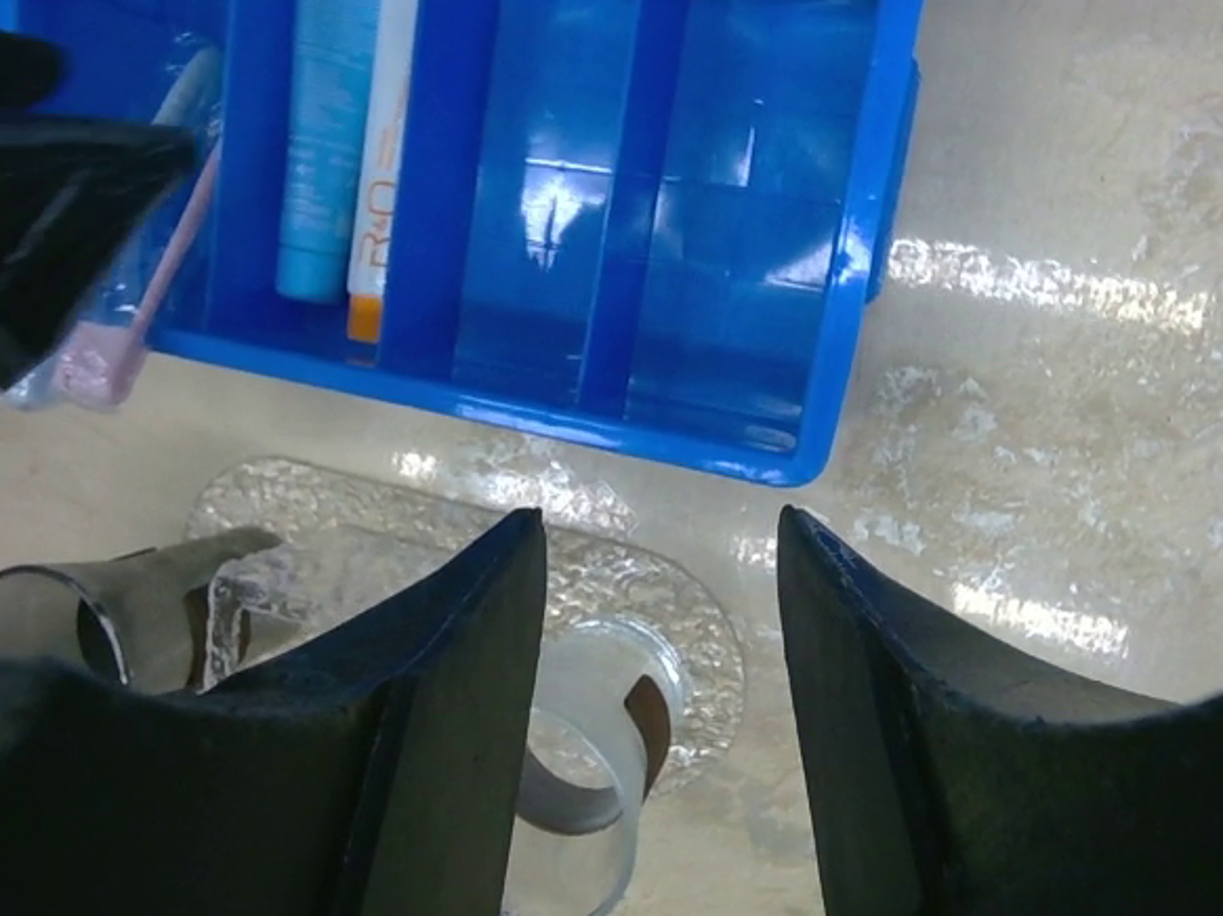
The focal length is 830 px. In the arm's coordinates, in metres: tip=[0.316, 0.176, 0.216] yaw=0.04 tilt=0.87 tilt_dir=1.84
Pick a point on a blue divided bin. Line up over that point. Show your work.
Blue divided bin: pixel (665, 95)
Going straight down, the gripper lands at: (760, 465)
Gap right in the image ≈ -0.046 m
Gap up in the image ≈ 0.139 m
Image right, in the arm's axes = (cos(yaw), sin(yaw)) = (cos(0.04), sin(0.04)) = (0.999, 0.040)
Image up, in the arm's axes = (-sin(yaw), cos(yaw)) = (-0.040, 0.999)
Move = gap right × image right + gap up × image up = -0.046 × (0.999, 0.040) + 0.139 × (-0.040, 0.999) = (-0.052, 0.137) m
Target = tip + move = (0.316, 0.176) + (-0.052, 0.137) = (0.264, 0.313) m
Distance to move = √((-0.052)² + 0.137²) = 0.147 m
Lined up to begin with (within 0.02 m)? 0.147 ≥ 0.02, so no
